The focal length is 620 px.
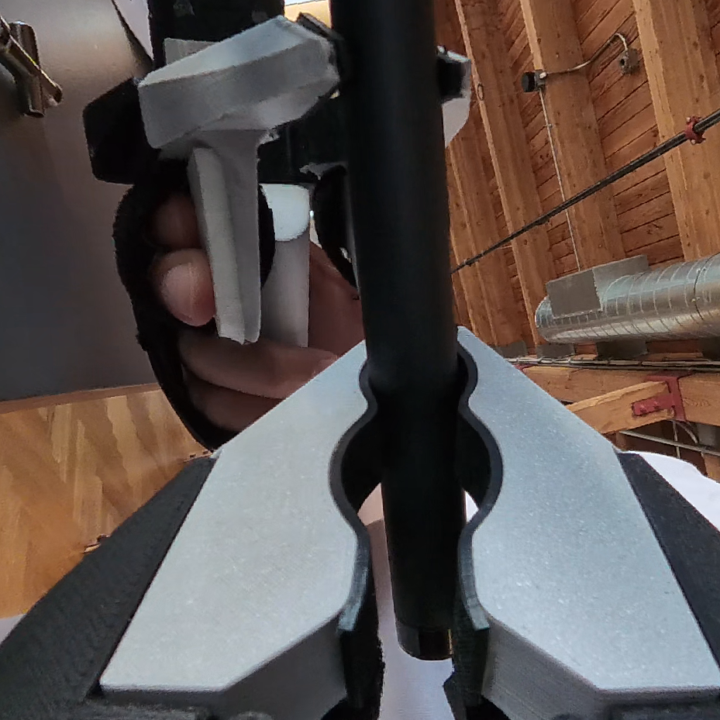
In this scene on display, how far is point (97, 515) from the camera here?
10.152 ft

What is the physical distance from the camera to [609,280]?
10.945 ft

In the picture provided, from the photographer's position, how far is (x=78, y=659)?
2.73 inches

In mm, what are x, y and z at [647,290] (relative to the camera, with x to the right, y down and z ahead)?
(1400, -327, 2895)

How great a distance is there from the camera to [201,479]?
0.09 metres

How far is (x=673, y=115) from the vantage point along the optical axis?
2979 mm

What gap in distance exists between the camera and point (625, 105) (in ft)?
12.63

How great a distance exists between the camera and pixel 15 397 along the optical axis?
15.0 cm

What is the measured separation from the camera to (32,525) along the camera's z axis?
2462 mm

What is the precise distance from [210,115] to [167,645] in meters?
0.09

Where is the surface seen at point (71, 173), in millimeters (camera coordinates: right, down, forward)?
(-103, -67, 246)

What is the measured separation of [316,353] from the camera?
0.660 feet

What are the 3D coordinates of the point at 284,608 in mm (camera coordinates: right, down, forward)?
(-8, 29, 72)
